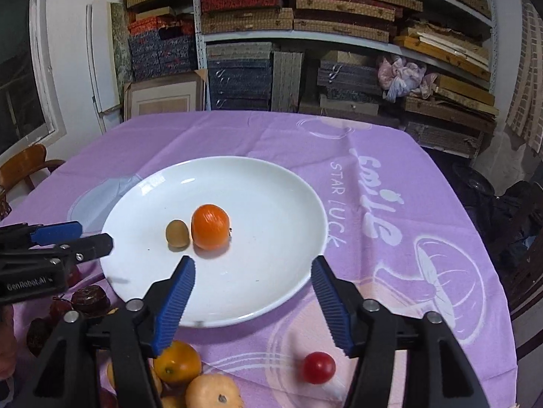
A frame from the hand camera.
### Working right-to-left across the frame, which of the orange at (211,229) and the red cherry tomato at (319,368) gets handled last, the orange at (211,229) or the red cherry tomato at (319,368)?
the orange

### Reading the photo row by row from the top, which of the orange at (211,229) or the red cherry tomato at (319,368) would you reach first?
the orange

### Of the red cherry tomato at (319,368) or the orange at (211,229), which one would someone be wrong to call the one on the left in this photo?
the red cherry tomato

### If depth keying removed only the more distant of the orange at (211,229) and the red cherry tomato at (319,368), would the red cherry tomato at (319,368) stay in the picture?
yes

